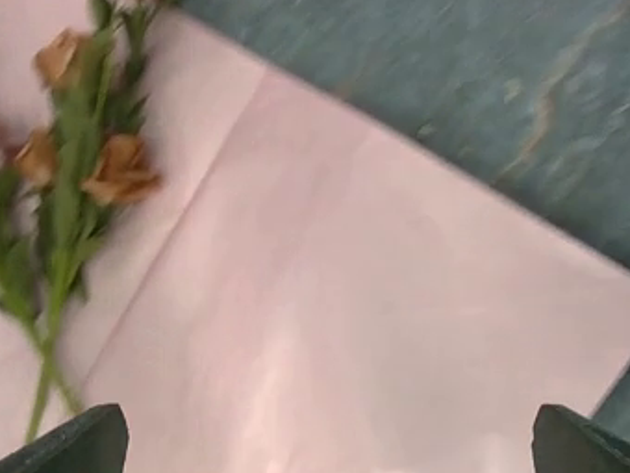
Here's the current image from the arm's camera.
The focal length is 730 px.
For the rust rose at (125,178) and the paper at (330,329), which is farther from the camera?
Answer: The rust rose
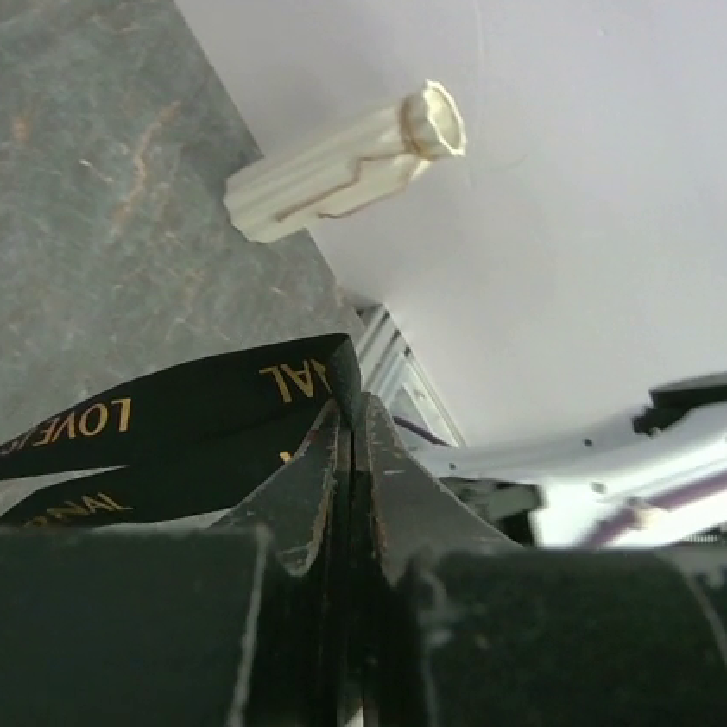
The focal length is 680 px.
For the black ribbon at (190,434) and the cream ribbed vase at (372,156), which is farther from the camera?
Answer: The cream ribbed vase
